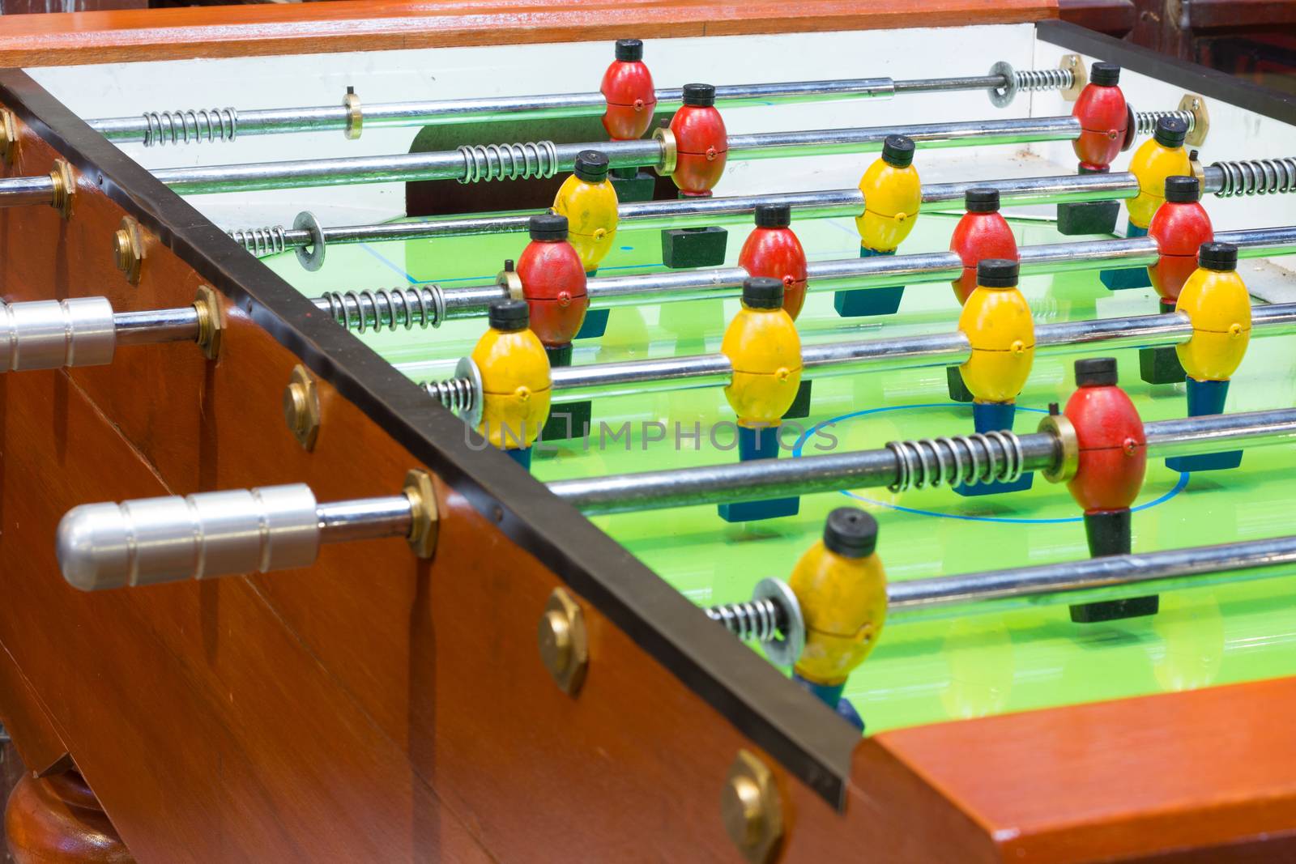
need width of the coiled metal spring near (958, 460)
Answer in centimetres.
About 2.1 cm across.
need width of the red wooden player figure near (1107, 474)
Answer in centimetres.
About 3.5 cm across.
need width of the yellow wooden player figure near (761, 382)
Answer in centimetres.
About 3.4 cm across.
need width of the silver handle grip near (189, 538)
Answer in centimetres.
About 3.1 cm across.
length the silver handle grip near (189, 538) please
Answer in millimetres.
close to 102 mm
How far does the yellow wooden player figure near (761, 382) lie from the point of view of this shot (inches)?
Around 48.1 in.
